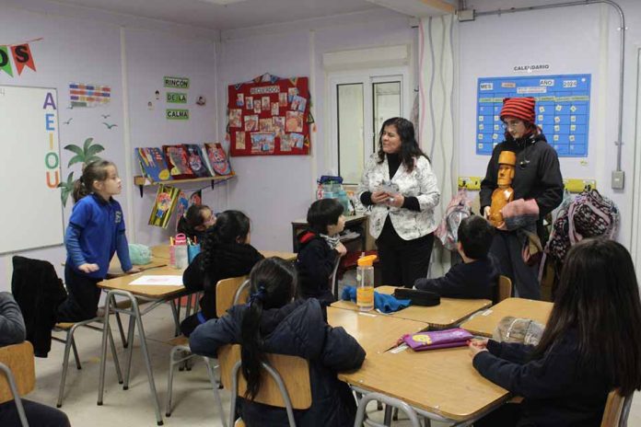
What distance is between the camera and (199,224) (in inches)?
165

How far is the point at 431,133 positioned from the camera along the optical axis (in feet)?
16.5

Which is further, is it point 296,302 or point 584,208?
point 584,208

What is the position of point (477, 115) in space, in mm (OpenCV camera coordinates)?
(1202, -751, 4832)

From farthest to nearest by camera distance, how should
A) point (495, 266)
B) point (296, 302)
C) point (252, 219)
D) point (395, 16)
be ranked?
1. point (252, 219)
2. point (395, 16)
3. point (495, 266)
4. point (296, 302)

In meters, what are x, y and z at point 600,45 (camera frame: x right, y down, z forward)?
(1.90, -1.14, 4.28)

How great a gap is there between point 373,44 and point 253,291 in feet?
12.6

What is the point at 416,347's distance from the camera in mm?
2201

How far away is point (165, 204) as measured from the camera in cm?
581

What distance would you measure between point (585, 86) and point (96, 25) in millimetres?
3879

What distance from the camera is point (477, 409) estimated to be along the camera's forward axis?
1749 millimetres

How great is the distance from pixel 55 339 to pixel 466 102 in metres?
3.32

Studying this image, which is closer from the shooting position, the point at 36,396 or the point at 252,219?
the point at 36,396

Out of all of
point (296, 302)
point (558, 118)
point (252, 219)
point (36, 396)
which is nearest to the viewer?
point (296, 302)

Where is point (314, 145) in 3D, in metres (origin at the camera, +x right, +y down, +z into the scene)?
(-0.06, -0.64, 5.97)

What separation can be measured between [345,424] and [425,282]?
1.03 m

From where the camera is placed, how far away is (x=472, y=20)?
475cm

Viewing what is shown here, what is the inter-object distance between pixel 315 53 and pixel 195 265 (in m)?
3.19

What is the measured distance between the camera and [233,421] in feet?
7.59

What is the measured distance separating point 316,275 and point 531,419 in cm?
153

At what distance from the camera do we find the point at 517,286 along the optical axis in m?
3.93

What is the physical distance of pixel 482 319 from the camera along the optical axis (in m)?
2.53

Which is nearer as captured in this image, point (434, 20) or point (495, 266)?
point (495, 266)
